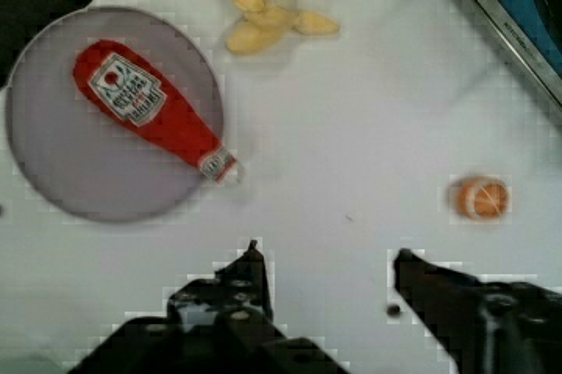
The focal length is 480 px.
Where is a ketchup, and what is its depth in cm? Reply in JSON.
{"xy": [150, 100], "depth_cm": 48.4}
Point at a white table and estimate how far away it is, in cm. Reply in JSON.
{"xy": [336, 156], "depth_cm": 55.6}
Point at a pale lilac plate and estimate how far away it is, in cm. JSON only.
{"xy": [71, 170], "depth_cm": 51.2}
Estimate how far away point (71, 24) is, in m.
0.492
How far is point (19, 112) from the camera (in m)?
0.490
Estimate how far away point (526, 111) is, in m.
0.564
